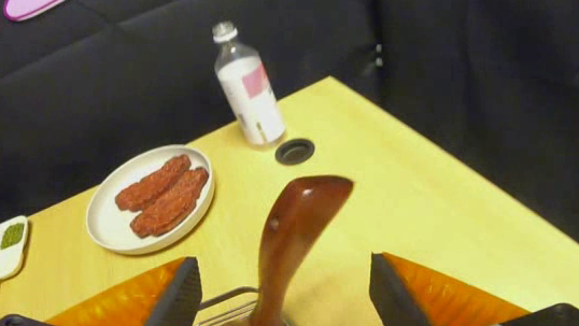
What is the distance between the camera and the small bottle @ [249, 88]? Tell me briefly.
That's 0.44 m.
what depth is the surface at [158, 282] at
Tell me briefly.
That's 0.12 m.
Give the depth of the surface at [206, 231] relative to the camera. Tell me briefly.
The depth is 0.40 m.
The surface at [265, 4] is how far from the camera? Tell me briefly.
Estimated at 0.65 m.
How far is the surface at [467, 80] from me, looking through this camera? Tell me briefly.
0.73 m or so.
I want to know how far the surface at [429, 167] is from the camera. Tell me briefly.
Estimated at 0.38 m.
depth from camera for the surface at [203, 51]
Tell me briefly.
0.64 m, roughly.
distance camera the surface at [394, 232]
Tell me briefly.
Looks like 0.33 m.
